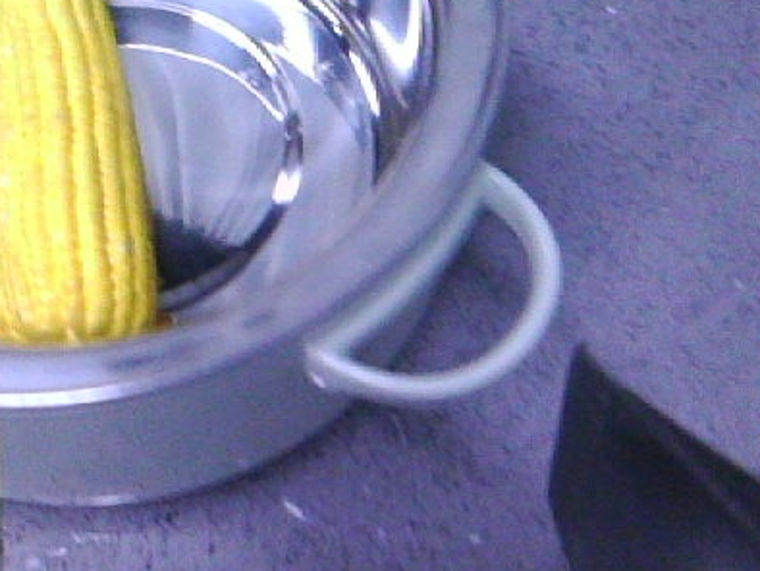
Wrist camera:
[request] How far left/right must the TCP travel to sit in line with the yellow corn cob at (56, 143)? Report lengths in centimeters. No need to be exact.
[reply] 6 cm to the left
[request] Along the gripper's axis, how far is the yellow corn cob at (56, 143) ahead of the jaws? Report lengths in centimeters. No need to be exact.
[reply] 17 cm
